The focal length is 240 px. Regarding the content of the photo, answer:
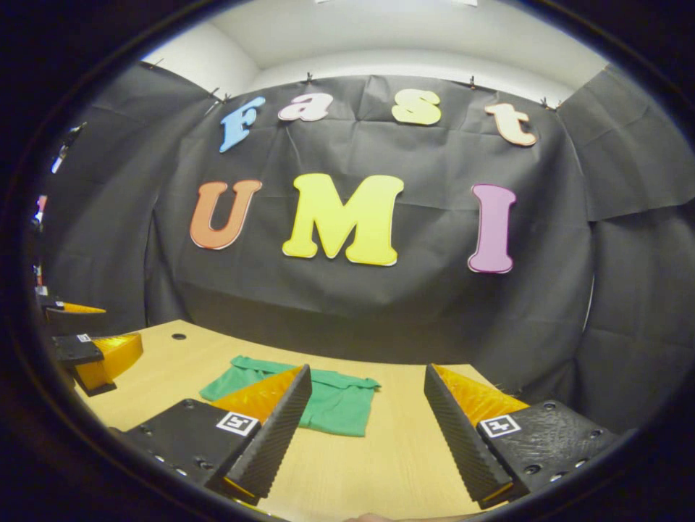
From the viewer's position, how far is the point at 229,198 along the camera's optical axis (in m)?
0.779

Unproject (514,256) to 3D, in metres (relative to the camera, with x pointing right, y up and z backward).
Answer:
(0.499, 0.020, -0.570)

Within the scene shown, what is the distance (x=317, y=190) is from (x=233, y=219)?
1.071 ft

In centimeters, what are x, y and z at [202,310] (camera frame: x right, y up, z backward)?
(-56.1, -20.6, -74.6)

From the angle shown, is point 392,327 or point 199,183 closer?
point 392,327

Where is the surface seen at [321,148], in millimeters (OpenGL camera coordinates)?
(-102, 454, -745)

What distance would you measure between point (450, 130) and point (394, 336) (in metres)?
0.847

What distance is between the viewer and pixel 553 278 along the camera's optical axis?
0.534m

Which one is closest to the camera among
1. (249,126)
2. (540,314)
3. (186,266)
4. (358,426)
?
(358,426)

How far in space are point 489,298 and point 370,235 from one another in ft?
1.381

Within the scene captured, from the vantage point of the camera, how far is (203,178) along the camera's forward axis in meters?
0.822

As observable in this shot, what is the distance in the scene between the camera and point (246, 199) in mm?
765

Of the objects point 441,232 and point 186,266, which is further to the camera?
point 186,266

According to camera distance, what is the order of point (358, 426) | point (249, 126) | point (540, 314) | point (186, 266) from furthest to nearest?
1. point (249, 126)
2. point (186, 266)
3. point (540, 314)
4. point (358, 426)

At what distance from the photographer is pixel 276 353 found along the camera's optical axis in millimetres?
673

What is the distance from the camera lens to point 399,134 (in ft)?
2.327

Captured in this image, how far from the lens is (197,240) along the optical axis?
76.4 centimetres

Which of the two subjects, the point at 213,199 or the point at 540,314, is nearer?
the point at 540,314

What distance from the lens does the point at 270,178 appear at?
767mm

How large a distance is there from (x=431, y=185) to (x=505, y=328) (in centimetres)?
56.9

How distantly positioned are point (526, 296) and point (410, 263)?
1.340ft

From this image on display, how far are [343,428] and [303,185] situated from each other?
772mm

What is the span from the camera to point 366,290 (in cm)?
65.1
